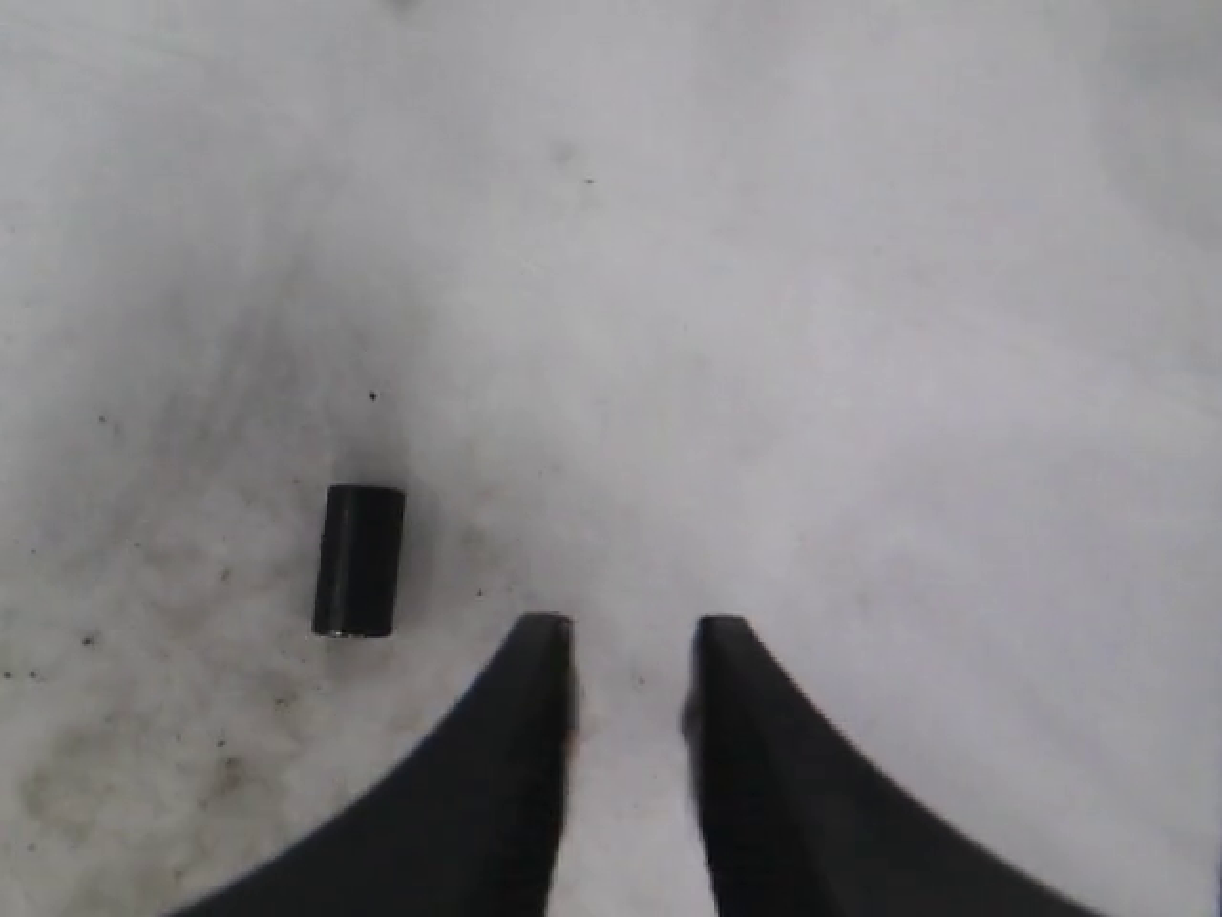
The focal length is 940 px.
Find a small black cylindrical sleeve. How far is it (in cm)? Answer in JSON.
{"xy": [359, 556], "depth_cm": 21.2}
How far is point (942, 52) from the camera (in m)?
0.287
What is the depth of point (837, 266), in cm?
26.7
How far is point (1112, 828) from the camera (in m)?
0.255
